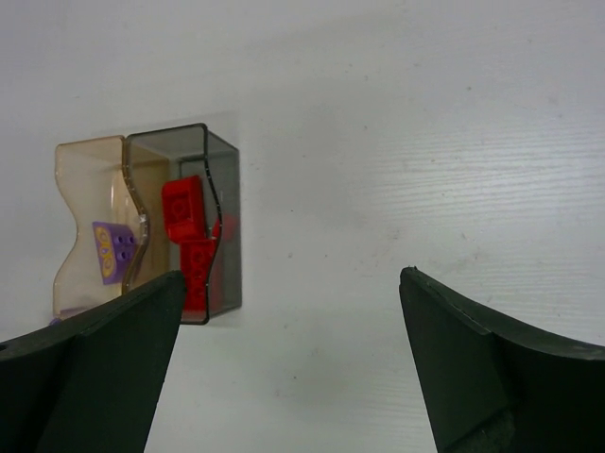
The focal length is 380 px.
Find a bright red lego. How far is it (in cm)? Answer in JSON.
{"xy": [181, 193], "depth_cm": 34.6}
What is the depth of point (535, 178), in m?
0.281
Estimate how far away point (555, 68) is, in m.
0.281
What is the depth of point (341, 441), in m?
0.313
